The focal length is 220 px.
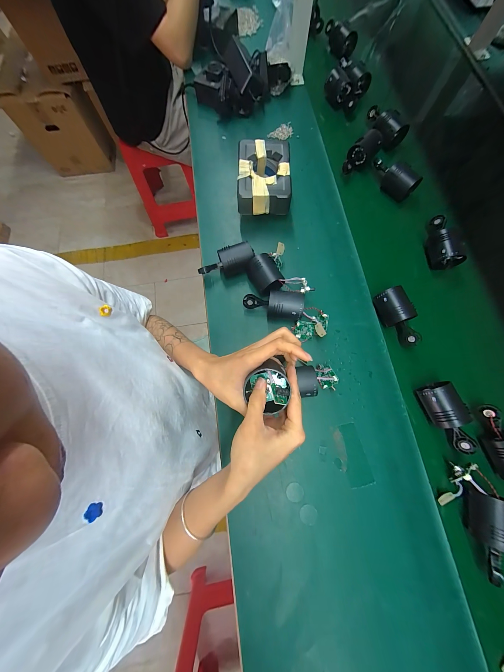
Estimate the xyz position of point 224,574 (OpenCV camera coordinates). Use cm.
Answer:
(-11.4, 98.9, 90.8)

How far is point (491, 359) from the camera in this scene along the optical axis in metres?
0.800

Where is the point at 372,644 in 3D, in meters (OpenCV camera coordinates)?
(0.179, 0.458, 0.326)

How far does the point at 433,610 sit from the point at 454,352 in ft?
2.811

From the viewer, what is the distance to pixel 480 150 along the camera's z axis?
0.685m

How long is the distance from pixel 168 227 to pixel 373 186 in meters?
1.229

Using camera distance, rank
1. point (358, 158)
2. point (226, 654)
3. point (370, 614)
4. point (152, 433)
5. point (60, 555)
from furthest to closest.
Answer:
point (226, 654) > point (358, 158) > point (370, 614) > point (152, 433) > point (60, 555)

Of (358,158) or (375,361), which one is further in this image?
(358,158)

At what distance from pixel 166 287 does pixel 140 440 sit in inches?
47.85

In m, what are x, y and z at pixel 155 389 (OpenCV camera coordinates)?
(-0.121, 0.067, 0.274)

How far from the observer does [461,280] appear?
0.840 meters

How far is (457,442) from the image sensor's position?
377 millimetres

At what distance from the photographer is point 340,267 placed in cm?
48.3

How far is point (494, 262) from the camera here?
744 millimetres

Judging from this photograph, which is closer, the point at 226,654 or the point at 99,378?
the point at 99,378

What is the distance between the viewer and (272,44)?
611mm

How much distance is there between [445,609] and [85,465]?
55.2cm

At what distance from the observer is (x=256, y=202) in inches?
18.10

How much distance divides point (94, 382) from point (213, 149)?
2.196ft

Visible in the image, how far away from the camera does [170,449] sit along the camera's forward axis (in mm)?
275

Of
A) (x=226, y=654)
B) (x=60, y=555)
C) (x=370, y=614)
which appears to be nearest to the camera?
(x=60, y=555)

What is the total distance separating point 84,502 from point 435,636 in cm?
53.9

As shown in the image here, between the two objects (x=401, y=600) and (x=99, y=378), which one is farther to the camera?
(x=401, y=600)
